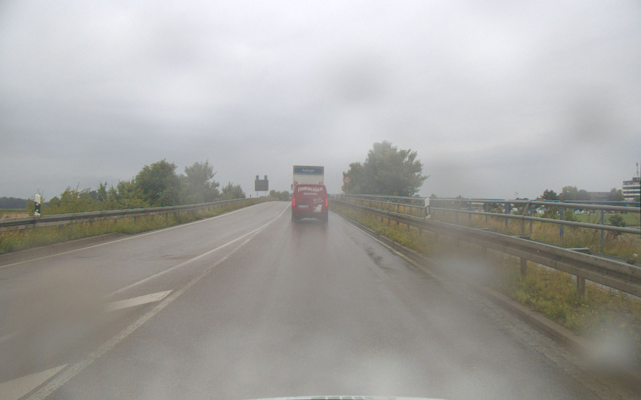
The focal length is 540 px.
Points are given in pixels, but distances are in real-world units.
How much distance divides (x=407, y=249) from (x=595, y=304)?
816cm

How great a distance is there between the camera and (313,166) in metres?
44.1

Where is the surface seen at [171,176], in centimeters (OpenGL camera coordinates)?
(-1204, 149, -4196)

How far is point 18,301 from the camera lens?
309 inches

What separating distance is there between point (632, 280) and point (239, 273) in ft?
22.0

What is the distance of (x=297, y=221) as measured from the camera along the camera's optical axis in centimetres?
2607

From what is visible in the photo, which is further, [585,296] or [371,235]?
[371,235]

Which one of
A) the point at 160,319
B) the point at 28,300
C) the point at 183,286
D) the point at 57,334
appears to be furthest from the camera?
the point at 183,286

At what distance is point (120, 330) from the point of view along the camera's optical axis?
6057mm

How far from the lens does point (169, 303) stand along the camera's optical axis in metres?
7.54

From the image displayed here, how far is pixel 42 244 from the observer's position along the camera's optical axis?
46.8 feet

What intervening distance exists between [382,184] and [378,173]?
1.65m

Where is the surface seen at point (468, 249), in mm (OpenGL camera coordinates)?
(3530, -1234, -13289)

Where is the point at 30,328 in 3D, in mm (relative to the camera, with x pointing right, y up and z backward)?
(-3341, -1425, -6097)

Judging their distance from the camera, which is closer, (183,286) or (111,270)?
(183,286)

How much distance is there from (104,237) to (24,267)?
5.91 meters

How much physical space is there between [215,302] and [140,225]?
14.1 meters

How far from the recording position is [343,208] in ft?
137

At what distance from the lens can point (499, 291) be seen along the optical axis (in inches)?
319

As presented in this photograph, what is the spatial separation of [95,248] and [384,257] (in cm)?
819

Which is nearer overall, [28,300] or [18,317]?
[18,317]

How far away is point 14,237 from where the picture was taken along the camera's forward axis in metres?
13.5

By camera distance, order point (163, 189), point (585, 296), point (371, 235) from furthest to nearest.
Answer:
point (163, 189)
point (371, 235)
point (585, 296)
